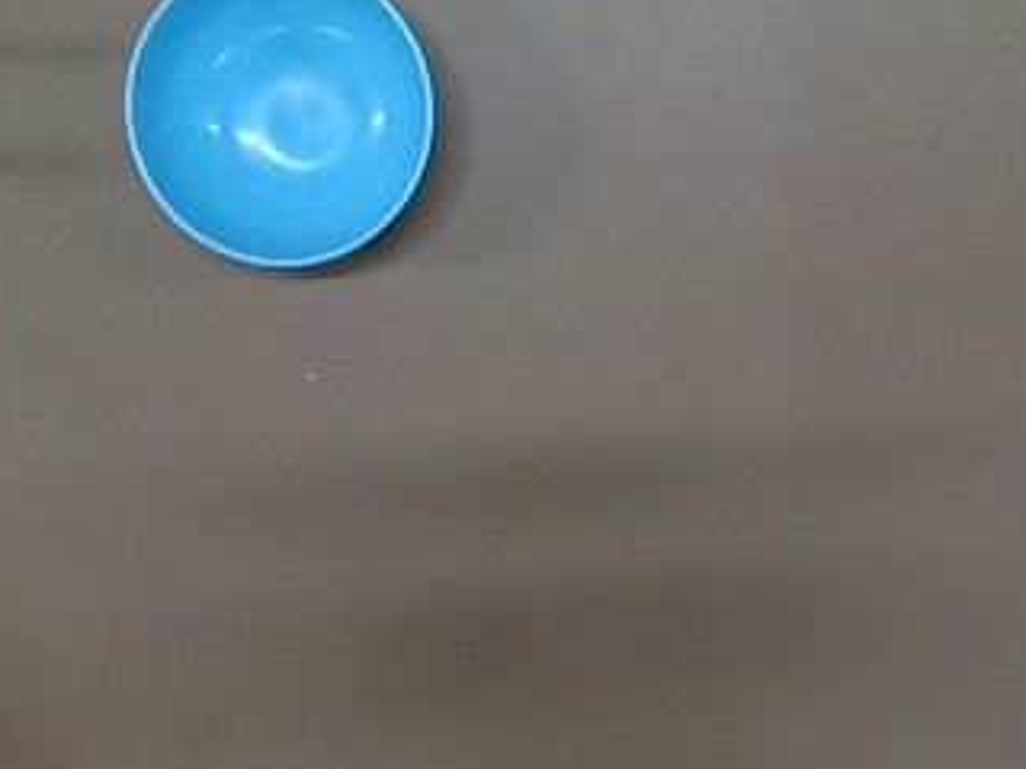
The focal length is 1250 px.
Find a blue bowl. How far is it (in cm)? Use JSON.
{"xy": [277, 97], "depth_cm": 57.1}
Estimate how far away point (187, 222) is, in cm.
54.6
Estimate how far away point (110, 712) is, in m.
0.636
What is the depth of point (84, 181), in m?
0.593
